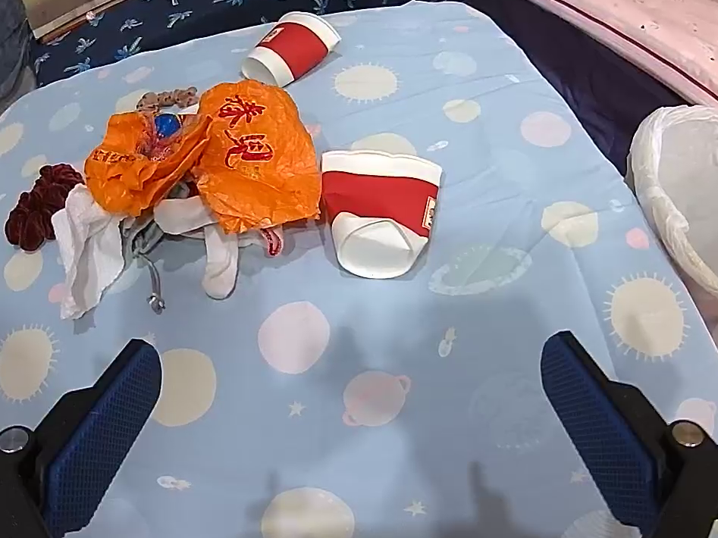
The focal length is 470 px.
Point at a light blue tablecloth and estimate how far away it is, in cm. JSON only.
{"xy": [421, 467], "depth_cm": 22.4}
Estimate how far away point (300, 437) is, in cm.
24.1
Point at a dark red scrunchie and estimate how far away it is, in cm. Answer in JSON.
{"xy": [39, 203], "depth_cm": 35.8}
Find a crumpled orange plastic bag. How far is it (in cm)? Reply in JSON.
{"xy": [224, 157], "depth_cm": 30.8}
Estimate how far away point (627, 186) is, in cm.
34.2
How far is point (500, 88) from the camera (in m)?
0.433
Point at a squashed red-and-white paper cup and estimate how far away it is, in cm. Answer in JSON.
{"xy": [380, 213], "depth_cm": 29.7}
